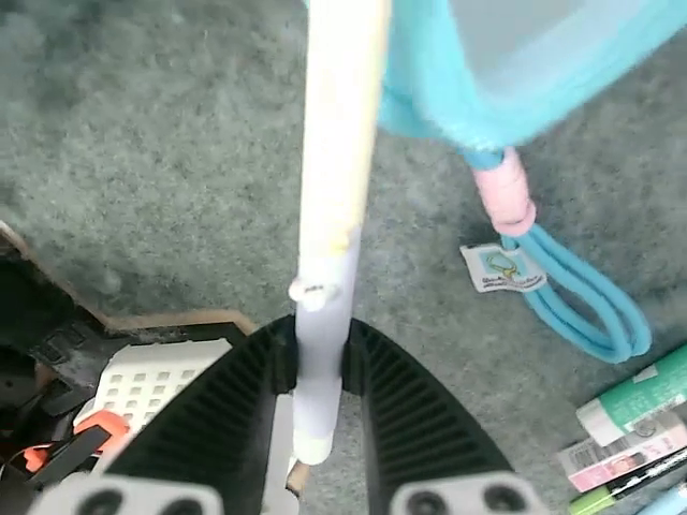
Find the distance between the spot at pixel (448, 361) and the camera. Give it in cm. 22.9 cm
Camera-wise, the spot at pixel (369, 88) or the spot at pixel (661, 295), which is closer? the spot at pixel (369, 88)
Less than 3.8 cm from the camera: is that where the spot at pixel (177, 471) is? nope
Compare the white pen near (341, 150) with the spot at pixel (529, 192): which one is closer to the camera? the white pen near (341, 150)
